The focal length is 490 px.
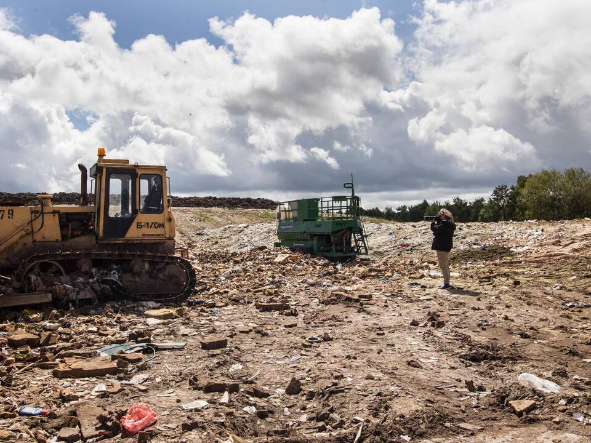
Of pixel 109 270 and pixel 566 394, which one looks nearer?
pixel 566 394

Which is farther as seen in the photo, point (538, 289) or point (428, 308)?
point (538, 289)

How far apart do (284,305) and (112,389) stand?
429 cm

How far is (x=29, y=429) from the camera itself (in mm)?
3840

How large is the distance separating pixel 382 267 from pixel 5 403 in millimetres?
11194

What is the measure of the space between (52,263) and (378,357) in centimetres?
625

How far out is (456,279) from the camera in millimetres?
12077

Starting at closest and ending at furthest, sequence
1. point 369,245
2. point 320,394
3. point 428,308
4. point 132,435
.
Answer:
point 132,435 → point 320,394 → point 428,308 → point 369,245

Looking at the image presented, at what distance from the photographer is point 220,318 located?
7987 mm

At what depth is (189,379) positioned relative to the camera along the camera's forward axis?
4.84 metres

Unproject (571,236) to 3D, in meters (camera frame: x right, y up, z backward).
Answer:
(9.15, -0.50, -16.38)

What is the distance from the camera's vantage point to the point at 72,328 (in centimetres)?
699

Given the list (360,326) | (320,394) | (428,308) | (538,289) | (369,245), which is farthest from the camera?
(369,245)

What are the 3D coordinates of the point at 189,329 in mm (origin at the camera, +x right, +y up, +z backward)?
(-1526, -1562, -7123)

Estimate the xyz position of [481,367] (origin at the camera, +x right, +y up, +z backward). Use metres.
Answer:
(2.06, -1.62, -5.48)

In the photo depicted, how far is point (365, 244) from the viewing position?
16.8 m

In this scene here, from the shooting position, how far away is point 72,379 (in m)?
4.95

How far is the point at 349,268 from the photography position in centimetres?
1447

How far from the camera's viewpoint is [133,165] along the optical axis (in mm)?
9293

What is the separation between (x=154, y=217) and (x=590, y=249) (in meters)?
12.9

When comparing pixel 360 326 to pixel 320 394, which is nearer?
pixel 320 394

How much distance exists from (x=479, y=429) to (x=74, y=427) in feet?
10.7

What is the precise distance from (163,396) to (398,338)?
337cm
